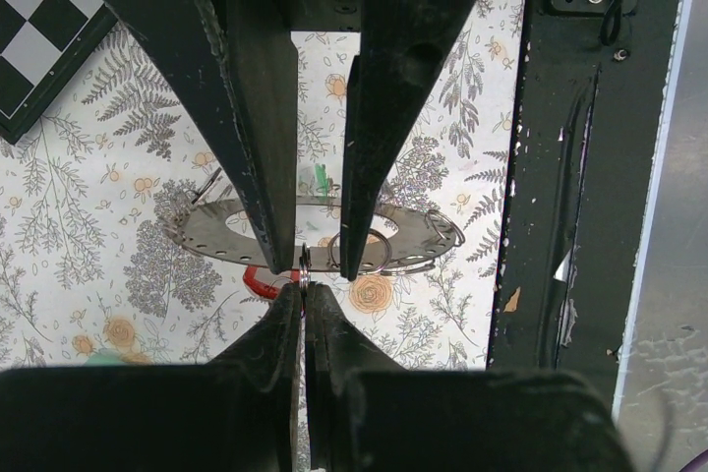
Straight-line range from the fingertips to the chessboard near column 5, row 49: 35.9 cm.
